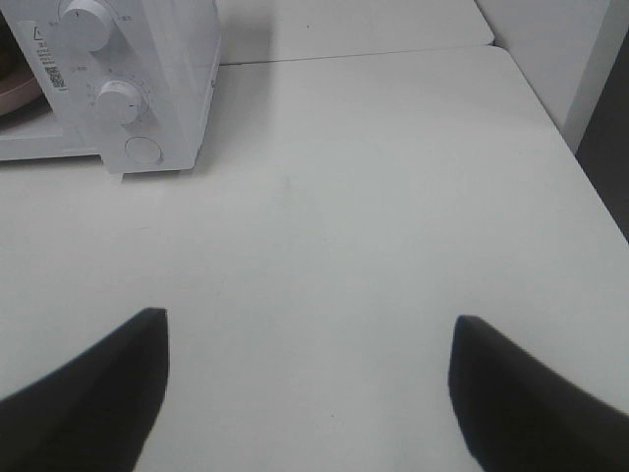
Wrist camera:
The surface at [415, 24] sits 77.0 cm from the camera.
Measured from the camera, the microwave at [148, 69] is 44.6 cm away.
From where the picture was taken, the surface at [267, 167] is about 55.2 cm away.
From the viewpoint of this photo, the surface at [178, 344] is 40.3 cm away.
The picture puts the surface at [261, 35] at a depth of 77.5 cm.
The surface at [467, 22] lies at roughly 76.4 cm from the camera.
